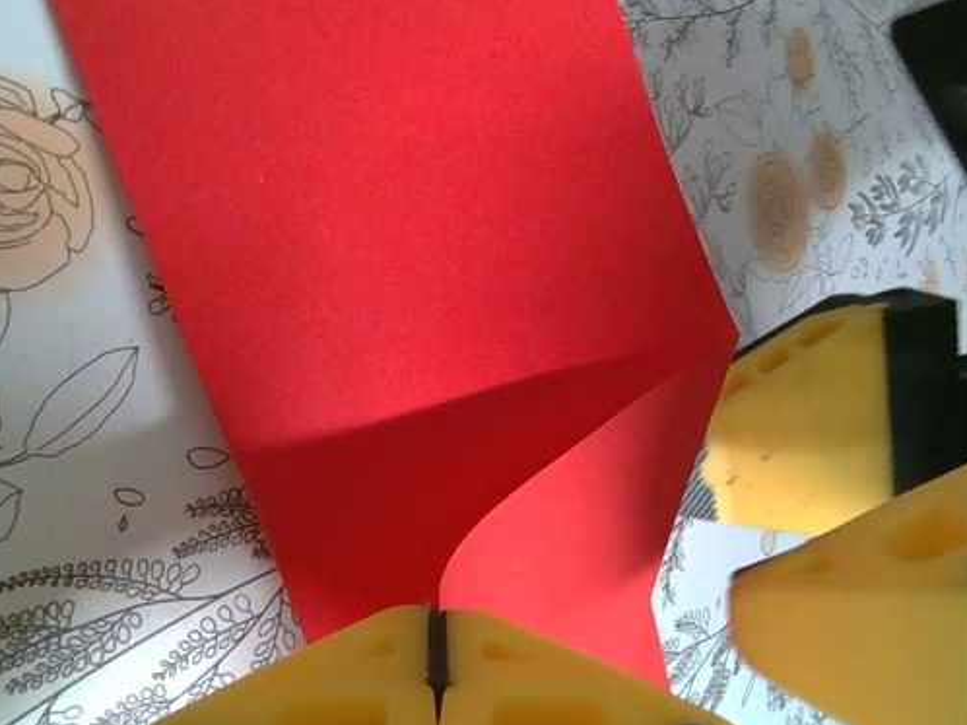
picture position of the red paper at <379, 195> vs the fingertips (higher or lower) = Higher.
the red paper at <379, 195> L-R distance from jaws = Left 0.9 cm.
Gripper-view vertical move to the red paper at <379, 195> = Up.
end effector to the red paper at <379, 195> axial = 6.2 cm.
